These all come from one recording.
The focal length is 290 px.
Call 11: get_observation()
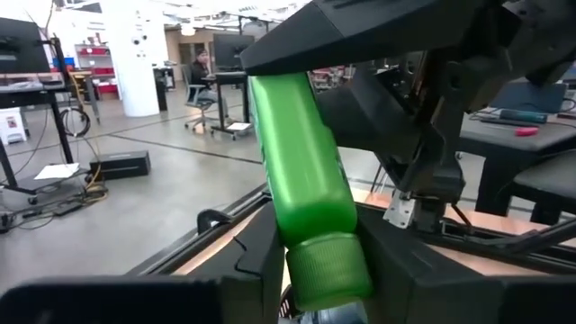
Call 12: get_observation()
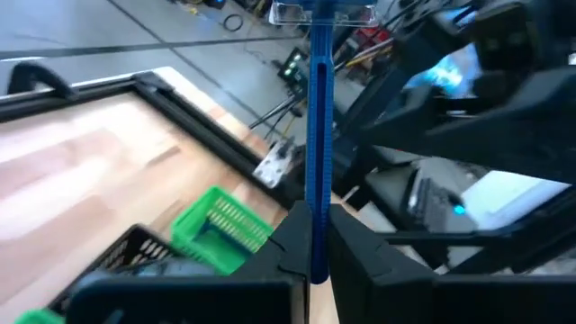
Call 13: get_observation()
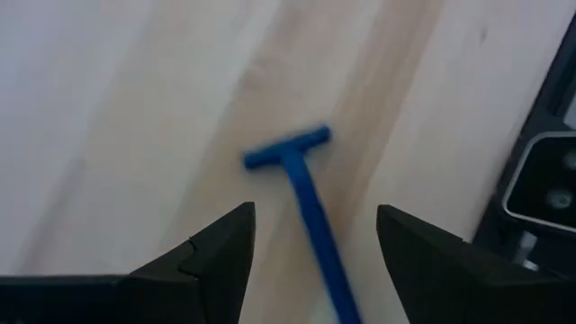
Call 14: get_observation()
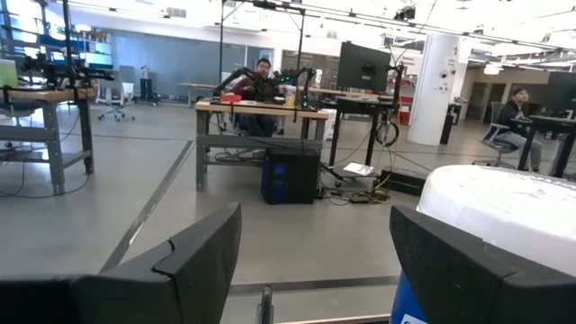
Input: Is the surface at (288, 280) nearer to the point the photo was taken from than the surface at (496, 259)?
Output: No.
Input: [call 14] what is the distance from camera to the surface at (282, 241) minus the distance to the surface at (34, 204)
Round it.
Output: -30 centimeters.
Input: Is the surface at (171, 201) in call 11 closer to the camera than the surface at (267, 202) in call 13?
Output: No.
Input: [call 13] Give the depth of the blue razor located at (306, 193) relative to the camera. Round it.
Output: 14 centimeters.
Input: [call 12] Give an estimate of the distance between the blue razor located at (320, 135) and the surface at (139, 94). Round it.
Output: 56 centimeters.
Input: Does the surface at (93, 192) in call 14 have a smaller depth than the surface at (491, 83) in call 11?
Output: No.
